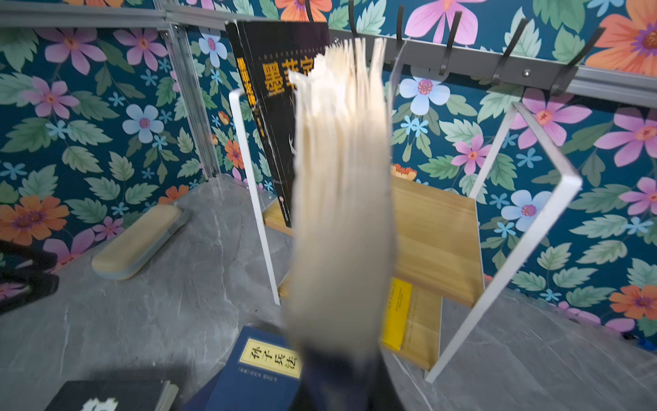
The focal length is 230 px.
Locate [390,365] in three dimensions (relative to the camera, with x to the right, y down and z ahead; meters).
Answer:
(0.078, 0.261, 0.384)

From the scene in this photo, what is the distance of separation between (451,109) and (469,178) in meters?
0.137

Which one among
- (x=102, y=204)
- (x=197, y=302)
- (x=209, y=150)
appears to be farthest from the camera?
(x=209, y=150)

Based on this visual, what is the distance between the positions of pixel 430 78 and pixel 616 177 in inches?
13.15

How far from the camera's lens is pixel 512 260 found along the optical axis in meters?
0.208

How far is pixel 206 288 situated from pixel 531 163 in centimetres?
64.6

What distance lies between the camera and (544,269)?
490mm

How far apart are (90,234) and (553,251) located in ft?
3.368

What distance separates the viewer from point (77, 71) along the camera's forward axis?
17.83 inches

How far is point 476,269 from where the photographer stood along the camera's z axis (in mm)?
284

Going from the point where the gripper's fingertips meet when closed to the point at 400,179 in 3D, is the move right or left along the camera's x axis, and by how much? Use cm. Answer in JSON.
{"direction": "right", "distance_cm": 10.6}

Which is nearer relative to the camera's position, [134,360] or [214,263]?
[134,360]

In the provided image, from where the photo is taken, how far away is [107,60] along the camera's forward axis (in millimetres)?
485

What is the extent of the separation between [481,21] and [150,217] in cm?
72.3

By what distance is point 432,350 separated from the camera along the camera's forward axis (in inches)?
14.60

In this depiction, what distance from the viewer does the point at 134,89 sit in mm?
540

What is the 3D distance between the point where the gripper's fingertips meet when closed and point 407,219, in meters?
0.267

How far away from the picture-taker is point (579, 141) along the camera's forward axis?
36.9 cm

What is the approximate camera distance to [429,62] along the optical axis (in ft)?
1.190

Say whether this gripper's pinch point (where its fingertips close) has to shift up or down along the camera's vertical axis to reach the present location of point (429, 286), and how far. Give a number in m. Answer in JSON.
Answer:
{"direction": "down", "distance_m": 0.044}

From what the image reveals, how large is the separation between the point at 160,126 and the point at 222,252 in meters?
0.378

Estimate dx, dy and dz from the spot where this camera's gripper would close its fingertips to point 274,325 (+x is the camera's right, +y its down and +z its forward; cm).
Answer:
(-12.2, 16.3, 31.7)

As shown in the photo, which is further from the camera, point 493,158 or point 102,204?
point 102,204

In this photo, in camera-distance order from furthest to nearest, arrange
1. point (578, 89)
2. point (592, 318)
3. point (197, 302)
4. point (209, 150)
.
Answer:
point (209, 150), point (592, 318), point (197, 302), point (578, 89)

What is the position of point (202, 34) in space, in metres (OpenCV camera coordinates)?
(-0.336, -0.363, 0.546)

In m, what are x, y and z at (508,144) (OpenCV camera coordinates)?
(0.292, -0.090, 0.412)

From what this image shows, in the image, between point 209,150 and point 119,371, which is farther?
point 209,150
